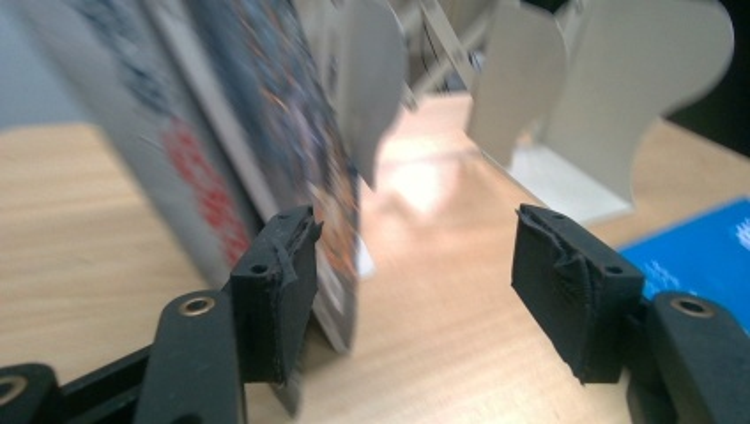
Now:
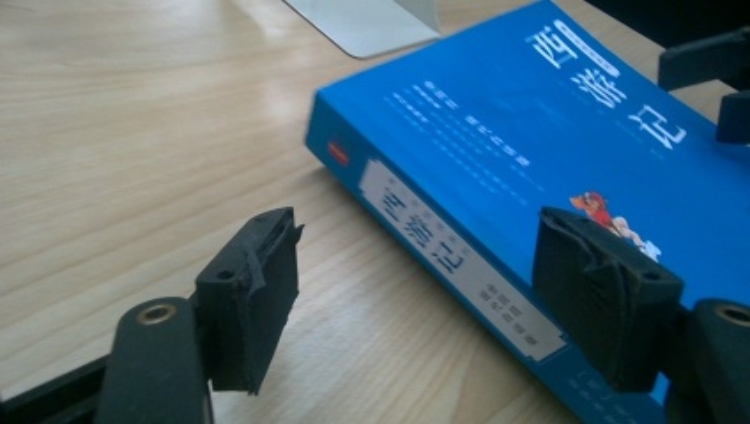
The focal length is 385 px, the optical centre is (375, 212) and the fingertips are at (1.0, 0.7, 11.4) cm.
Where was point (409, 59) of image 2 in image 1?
[640, 247]
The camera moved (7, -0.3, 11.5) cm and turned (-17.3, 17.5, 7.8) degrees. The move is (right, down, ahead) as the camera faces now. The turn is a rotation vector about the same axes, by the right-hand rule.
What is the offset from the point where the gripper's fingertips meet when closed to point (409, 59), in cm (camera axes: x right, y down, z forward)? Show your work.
In image 1: (640, 247)
Lens distortion: small
Corrected for the turn = (640, 247) rotated by (17.3, -17.5, -7.8) degrees = (492, 107)
Parallax in x = 492 − 409 = 83 px
Pixels from centre = 492 − 375 = 117 px
Depth = (focal length × move right − pixels from centre × move ahead) ÷ parallax = (385 × 7 − 117 × 11.5) ÷ 83 = (2695 − 1345.5) ÷ 83 = 1349.5 ÷ 83 = 16.3 cm
Right of the camera = (x − centre x) × depth ÷ focal length = (409 − 375) × 16.3 ÷ 385 = 1.4 cm
Down from the camera = (y − centre y) × depth ÷ focal length = (59 − 212) × 16.3 ÷ 385 = -6.5 cm
Offset = (right, down, depth) − fingertips = (1.4, -6.5, 16.3) − (1.0, 0.7, 11.4) = (0.4, -7.2, 4.9) cm
Would closing now pinch that exact spot? no
